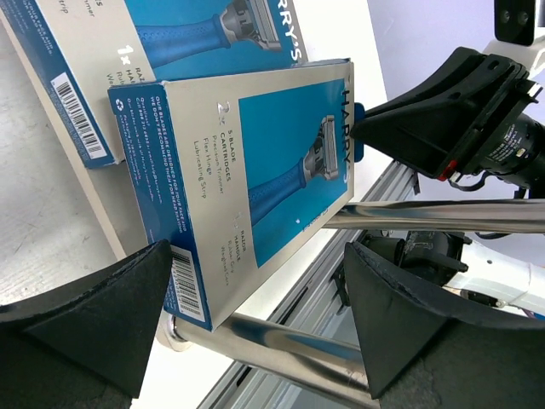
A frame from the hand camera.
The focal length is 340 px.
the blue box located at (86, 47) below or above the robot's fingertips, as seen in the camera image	above
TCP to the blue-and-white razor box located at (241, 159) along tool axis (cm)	3.7
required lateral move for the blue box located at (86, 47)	left
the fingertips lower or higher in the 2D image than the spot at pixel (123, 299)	higher
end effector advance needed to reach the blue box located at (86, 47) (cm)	6.3
